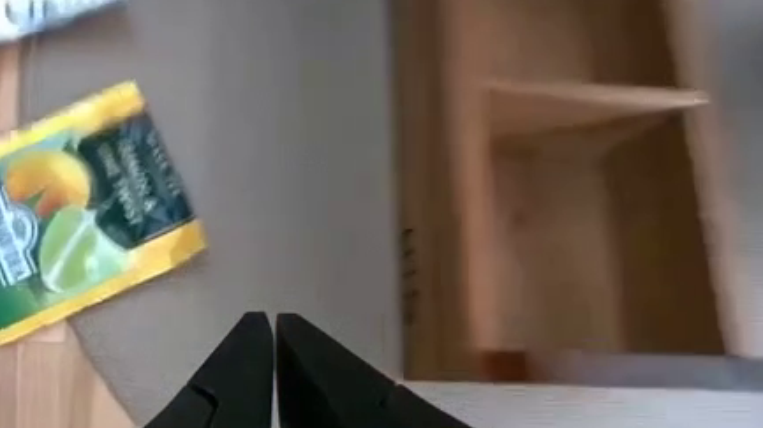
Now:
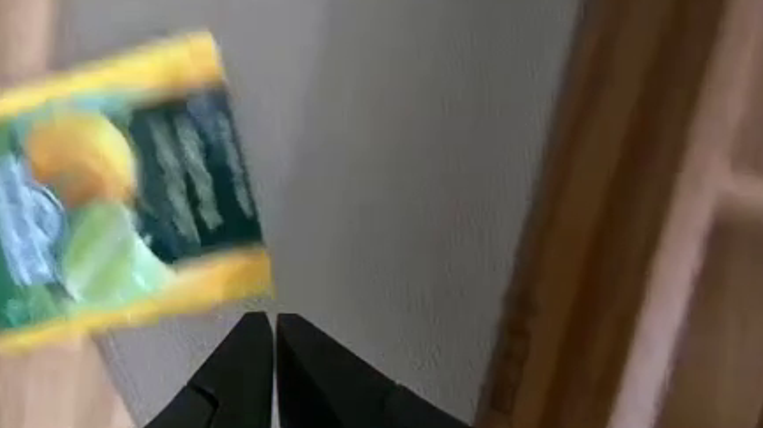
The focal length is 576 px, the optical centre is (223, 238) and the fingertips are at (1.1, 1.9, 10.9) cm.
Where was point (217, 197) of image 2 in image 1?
[153, 188]
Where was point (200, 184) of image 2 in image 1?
[139, 183]
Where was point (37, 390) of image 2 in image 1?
[27, 382]
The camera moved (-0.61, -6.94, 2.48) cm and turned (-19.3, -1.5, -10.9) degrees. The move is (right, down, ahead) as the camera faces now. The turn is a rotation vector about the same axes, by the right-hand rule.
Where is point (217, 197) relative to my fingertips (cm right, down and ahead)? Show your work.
Match in image 1: (153, 188)
Lens distortion: small
Without the rotation = (153, 188) rotated by (19.3, 1.5, 10.9) degrees = (194, -33)
Disparity in y = -33 − 197 = -230 px
Pixels from centre = -33 − 238 = -271 px
Depth = (focal length × move down − pixels from centre × move ahead) / disparity = (576 × (-6.94) − (-271) × 2.48) / (-230) = (-3997.44 − (-672.08)) / (-230) = -3325.36 / (-230) = 14.5 cm
Right of the camera = (x − centre x) × depth / focal length = (217 − 223) × 14.5 / 576 = -0.2 cm
Down from the camera = (y − centre y) × depth / focal length = (197 − 238) × 14.5 / 576 = -1.0 cm
From the fingertips = (right, down, depth) − fingertips = (-0.2, -1.0, 14.5) − (1.1, 1.9, 10.9) = (-1.3, -2.9, 3.6) cm
If I closed now, would that point be between the fingertips? no
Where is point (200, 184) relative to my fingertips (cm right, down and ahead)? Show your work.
Match in image 1: (139, 183)
Lens distortion: small
Without the rotation = (139, 183) rotated by (19.3, 1.5, 10.9) degrees = (180, -42)
Disparity in y = -42 − 184 = -226 px
Pixels from centre = -42 − 238 = -280 px
Depth = (focal length × move down − pixels from centre × move ahead) / disparity = (576 × (-6.94) − (-280) × 2.48) / (-226) = (-3997.44 − (-694.4)) / (-226) = -3303.04 / (-226) = 14.6 cm
Right of the camera = (x − centre x) × depth / focal length = (200 − 223) × 14.6 / 576 = -0.6 cm
Down from the camera = (y − centre y) × depth / focal length = (184 − 238) × 14.6 / 576 = -1.4 cm
From the fingertips = (right, down, depth) − fingertips = (-0.6, -1.4, 14.6) − (1.1, 1.9, 10.9) = (-1.7, -3.3, 3.7) cm
If I closed now, would that point be between the fingertips? no
